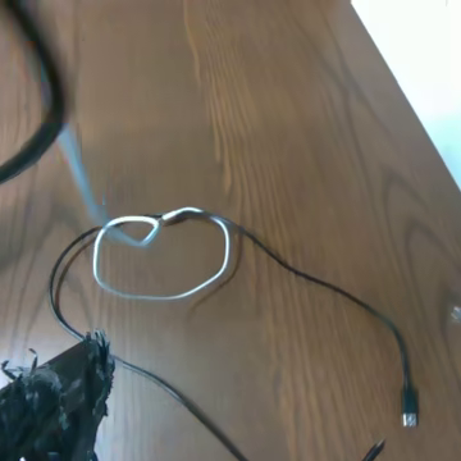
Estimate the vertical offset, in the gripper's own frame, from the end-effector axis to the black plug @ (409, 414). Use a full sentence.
The TCP, moving up or down in the gripper's own frame to center on the black plug @ (409, 414), needs to go 306 millimetres down.
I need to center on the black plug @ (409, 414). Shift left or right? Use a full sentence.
In the photo, the black plug @ (409, 414) is found to the right of the gripper.
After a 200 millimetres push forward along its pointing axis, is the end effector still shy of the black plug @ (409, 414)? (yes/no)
yes
